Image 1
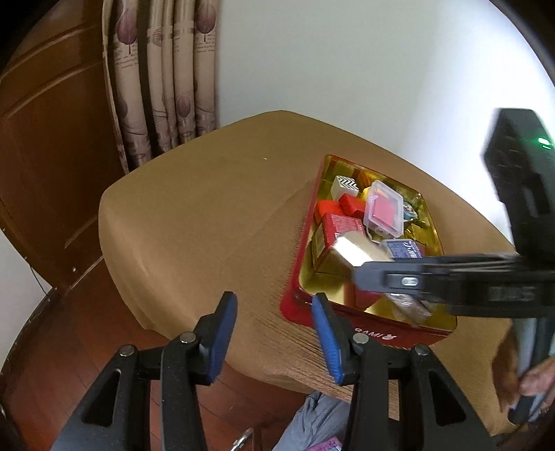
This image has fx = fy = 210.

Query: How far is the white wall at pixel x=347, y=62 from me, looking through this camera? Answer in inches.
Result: The camera sees the white wall at pixel x=347, y=62 at a depth of 17 in.
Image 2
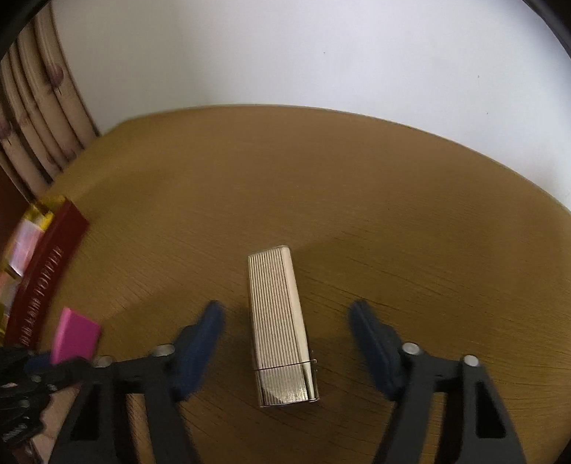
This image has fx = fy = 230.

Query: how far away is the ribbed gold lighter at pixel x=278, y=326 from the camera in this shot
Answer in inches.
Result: From where the picture was taken, the ribbed gold lighter at pixel x=278, y=326 is about 4 in away.
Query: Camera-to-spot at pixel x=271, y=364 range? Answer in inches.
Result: By my estimate, the spot at pixel x=271, y=364 is 4 in from the camera.
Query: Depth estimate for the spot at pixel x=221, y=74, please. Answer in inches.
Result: The z-distance from the camera to the spot at pixel x=221, y=74 is 13 in.
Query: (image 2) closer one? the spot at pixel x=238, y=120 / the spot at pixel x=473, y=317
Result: The nearer to the camera, of the spot at pixel x=238, y=120 and the spot at pixel x=473, y=317, is the spot at pixel x=473, y=317.
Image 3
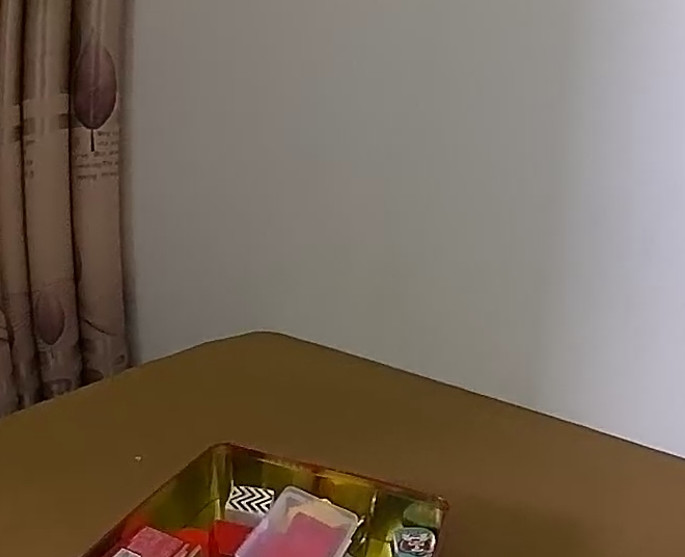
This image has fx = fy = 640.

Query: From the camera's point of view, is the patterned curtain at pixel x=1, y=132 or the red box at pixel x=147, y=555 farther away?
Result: Ranking the red box at pixel x=147, y=555 and the patterned curtain at pixel x=1, y=132 by depth, the farther comes out as the patterned curtain.
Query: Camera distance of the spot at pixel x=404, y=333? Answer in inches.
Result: The z-distance from the camera to the spot at pixel x=404, y=333 is 30 in.
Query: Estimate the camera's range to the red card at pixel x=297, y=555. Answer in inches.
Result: The red card at pixel x=297, y=555 sits 14 in from the camera.
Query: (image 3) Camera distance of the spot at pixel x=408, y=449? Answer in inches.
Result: The range from the camera to the spot at pixel x=408, y=449 is 23 in.
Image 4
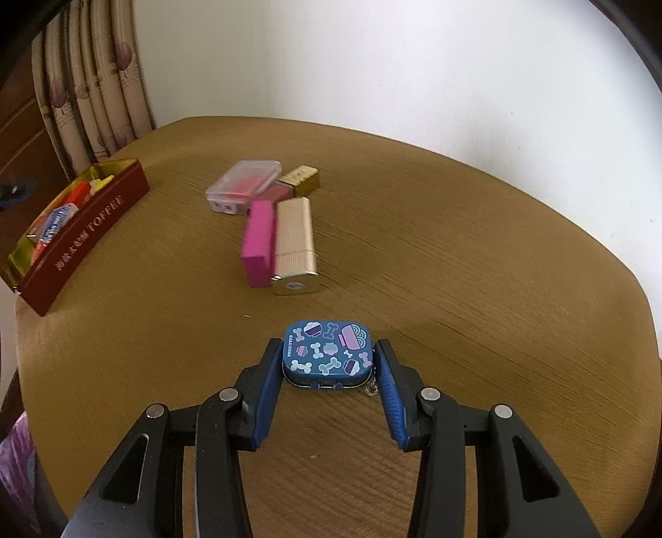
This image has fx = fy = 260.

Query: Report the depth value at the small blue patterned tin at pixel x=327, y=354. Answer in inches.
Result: Measured from the camera, the small blue patterned tin at pixel x=327, y=354 is 4 in away.
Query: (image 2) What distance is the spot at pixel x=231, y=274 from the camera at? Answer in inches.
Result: The z-distance from the camera to the spot at pixel x=231, y=274 is 6 in.
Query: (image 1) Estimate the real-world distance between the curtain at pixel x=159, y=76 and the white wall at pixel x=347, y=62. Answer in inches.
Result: The Euclidean distance from the curtain at pixel x=159, y=76 to the white wall at pixel x=347, y=62 measures 23 in.
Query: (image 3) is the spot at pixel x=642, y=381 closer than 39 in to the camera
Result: Yep.
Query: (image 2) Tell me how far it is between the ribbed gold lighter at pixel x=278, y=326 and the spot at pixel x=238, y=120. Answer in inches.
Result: As the crow flies, the ribbed gold lighter at pixel x=278, y=326 to the spot at pixel x=238, y=120 is 11 in.
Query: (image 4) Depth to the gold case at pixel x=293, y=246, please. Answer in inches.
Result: The z-distance from the camera to the gold case at pixel x=293, y=246 is 6 in.
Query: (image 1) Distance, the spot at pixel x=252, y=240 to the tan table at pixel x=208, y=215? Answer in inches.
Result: The tan table at pixel x=208, y=215 lies at a distance from the spot at pixel x=252, y=240 of about 3 in.
